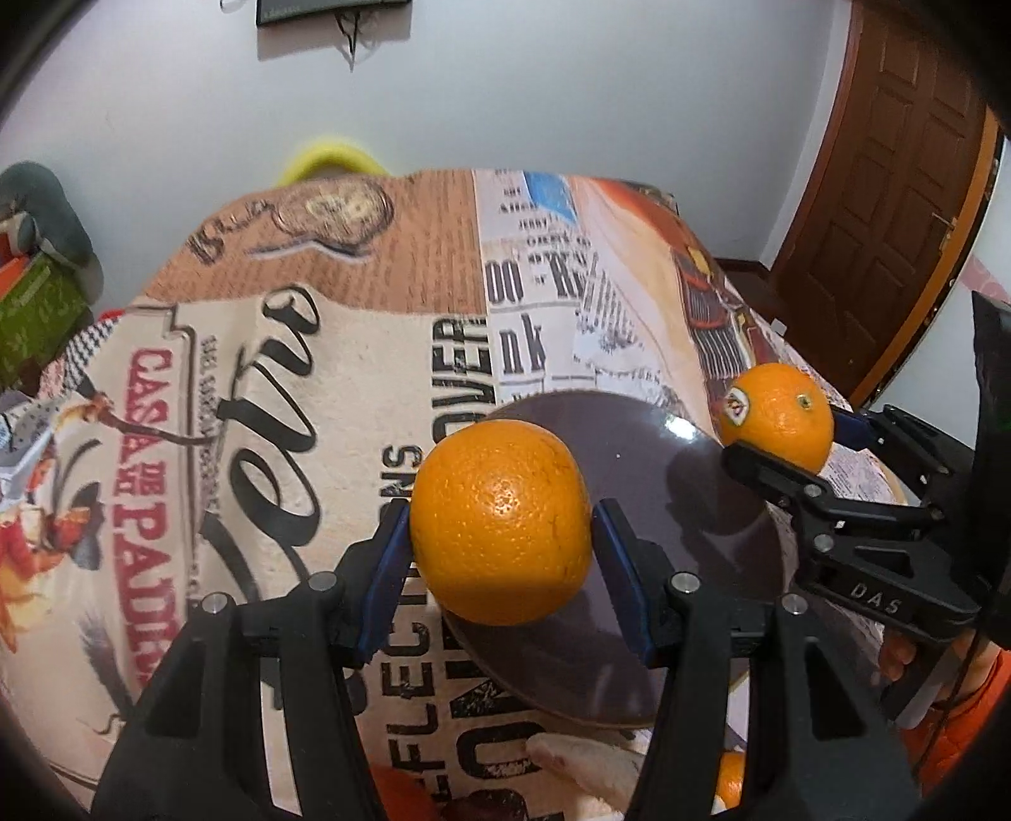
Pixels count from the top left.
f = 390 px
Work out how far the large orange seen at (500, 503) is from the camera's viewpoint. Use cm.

10

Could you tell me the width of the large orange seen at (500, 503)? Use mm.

51

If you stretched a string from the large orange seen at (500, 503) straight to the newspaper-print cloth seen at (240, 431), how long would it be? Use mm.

162

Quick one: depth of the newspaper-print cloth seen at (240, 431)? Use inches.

7

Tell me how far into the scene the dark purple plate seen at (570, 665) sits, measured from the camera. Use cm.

13

